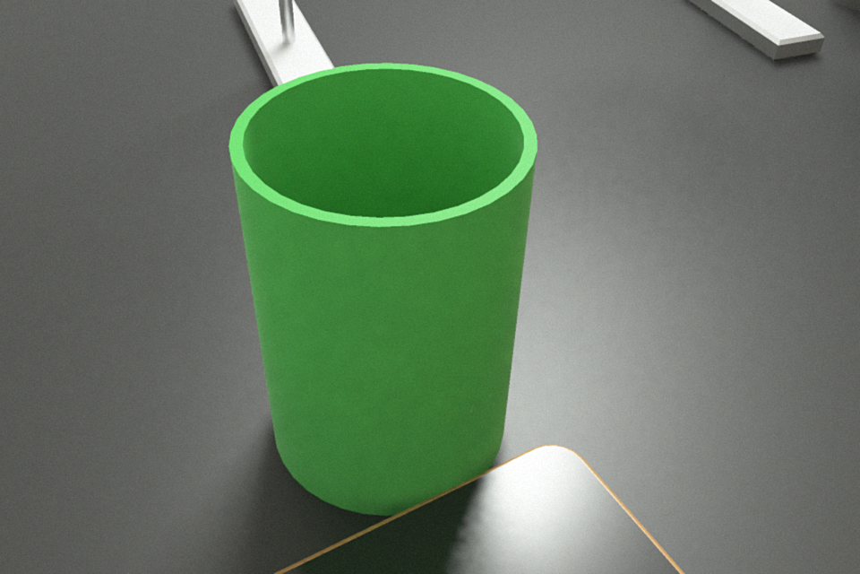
Determine whether pixel [471, 488] is positioned at a distance of less than 37 cm from the camera.
Yes
Determine whether the mug at pixel [391, 293] is positioned at a distance of less than 10 cm from the camera.
No
Determine whether pixel [416, 212] is positioned at a distance of less than 50 cm from the camera.
Yes
Determine whether pixel [425, 520] is positioned at a distance of less than 11 cm from the camera.
No
Determine whether pixel [674, 421] is positioned at a distance of less than 60 cm from the camera.
Yes
